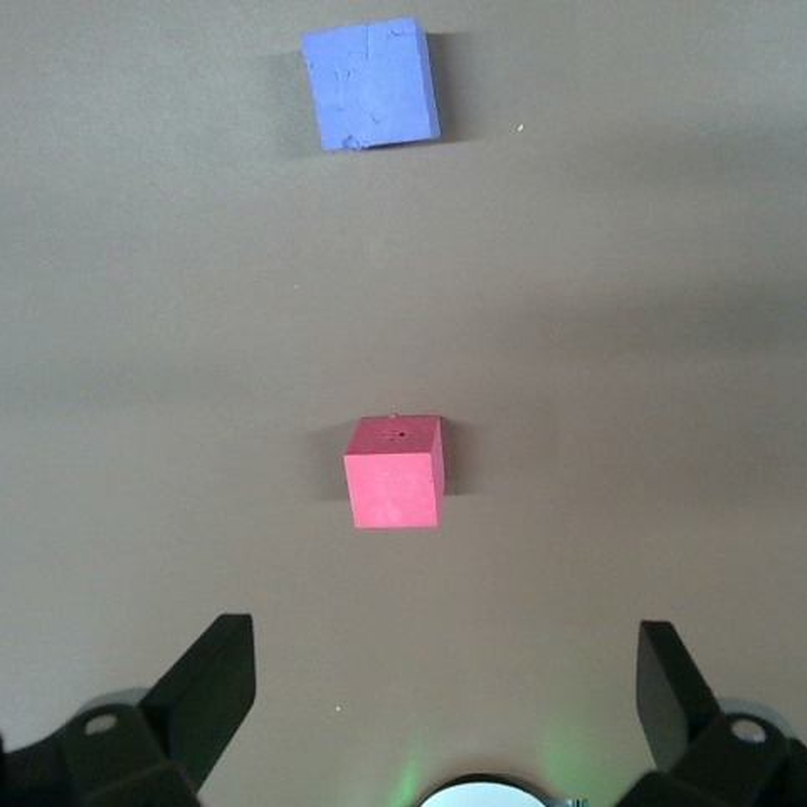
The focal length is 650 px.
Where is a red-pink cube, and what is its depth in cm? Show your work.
Location: (394, 463)
Endpoints: (394, 416), (394, 527)
Size in the image = 527 - 416 = 111 px
Physical size ≈ 8.1 cm
Depth = focal length * physical size / size in the image = 650 * 8.1 / 111 = 47.4 cm
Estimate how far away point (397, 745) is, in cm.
63.5
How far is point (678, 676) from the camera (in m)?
0.124
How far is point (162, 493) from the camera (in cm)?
52.1
